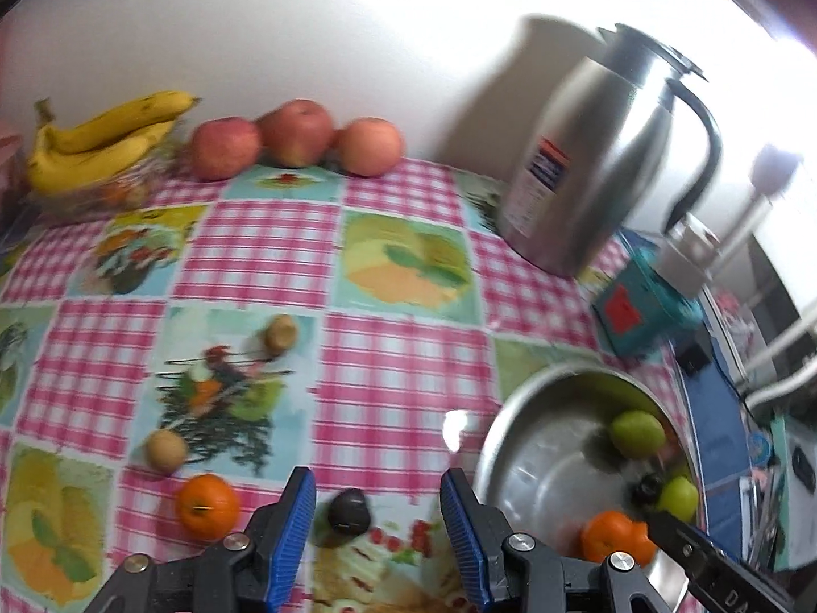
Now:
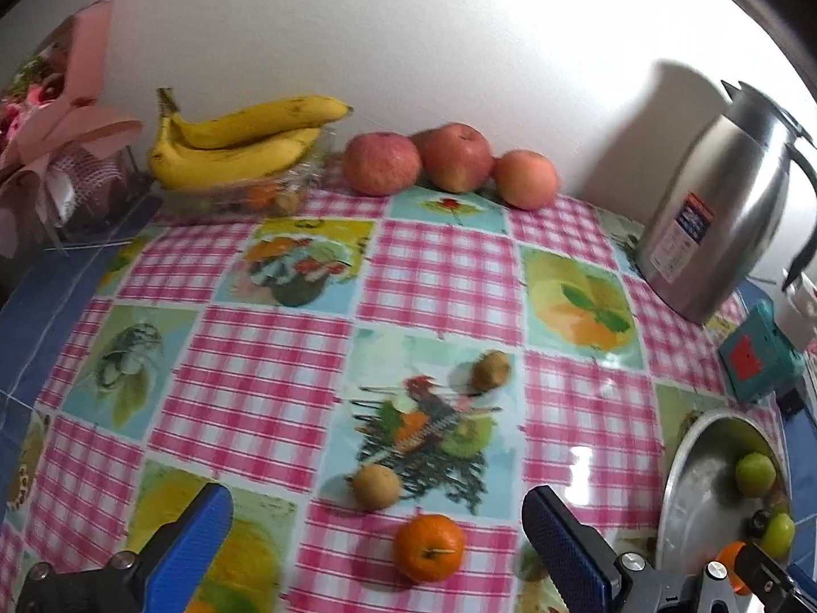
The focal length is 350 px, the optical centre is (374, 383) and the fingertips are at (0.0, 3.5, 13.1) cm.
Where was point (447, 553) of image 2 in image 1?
[208, 510]
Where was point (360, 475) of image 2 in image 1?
[150, 441]
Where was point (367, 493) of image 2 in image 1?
[154, 456]
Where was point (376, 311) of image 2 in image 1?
[187, 289]
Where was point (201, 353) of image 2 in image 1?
[54, 344]
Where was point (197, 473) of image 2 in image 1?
[47, 450]
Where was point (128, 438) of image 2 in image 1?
[3, 426]
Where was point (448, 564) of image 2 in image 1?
[216, 521]
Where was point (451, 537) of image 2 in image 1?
[219, 495]
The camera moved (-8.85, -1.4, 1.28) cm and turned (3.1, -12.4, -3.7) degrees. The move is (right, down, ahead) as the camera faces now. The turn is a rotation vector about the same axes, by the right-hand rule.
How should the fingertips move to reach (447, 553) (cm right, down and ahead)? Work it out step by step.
Match in image 1: (208, 510)
Lens distortion: too large to triangulate
Depth ≈ 15.6 cm
Right of the camera ≈ 3.6 cm
Down from the camera ≈ 8.4 cm
From the fingertips = (right, down, depth) − fingertips = (3.6, 8.4, 15.6) − (0.0, 3.5, 13.1) = (3.6, 4.9, 2.5) cm
Is that point where the fingertips would close? no
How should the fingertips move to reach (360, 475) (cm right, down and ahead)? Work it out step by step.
Match in image 1: (150, 441)
Lens distortion: too large to triangulate
Depth ≈ 18.5 cm
Right of the camera = (x − centre x) × depth ÷ focal length = (360 − 374) × 18.5 ÷ 350 = -0.7 cm
Down from the camera = (y − centre y) × depth ÷ focal length = (475 − 383) × 18.5 ÷ 350 = 4.9 cm
From the fingertips = (right, down, depth) − fingertips = (-0.7, 4.9, 18.5) − (0.0, 3.5, 13.1) = (-0.7, 1.4, 5.4) cm
Is that point where the fingertips would close? no
